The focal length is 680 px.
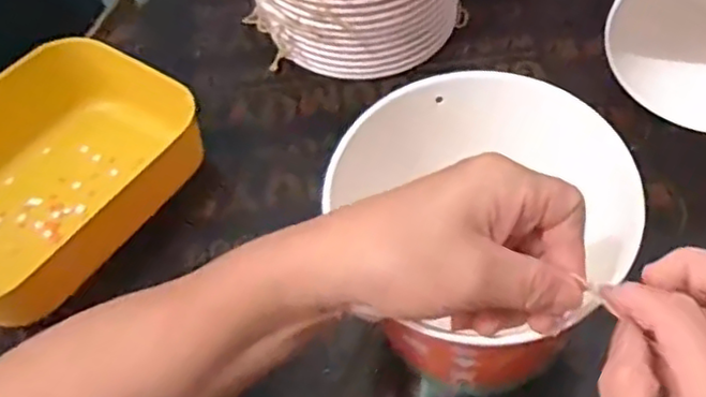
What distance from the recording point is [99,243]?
48.7 centimetres

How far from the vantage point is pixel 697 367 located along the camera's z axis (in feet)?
0.80

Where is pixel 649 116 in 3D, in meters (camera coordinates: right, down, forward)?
(0.248, -0.069, 0.531)

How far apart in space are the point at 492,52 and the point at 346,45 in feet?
0.42

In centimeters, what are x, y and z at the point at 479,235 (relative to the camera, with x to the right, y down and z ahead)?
(5.2, 1.5, 27.0)

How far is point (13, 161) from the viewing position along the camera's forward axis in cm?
57.3

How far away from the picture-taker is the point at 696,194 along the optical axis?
0.49m

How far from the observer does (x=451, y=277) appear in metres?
0.26

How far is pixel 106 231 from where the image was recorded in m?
0.49

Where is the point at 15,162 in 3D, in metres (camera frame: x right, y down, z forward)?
(-0.238, -0.028, 0.573)

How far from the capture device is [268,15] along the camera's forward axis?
0.57 metres

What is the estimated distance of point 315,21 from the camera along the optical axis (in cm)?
53.4

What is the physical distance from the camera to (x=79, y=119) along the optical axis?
1.902 ft
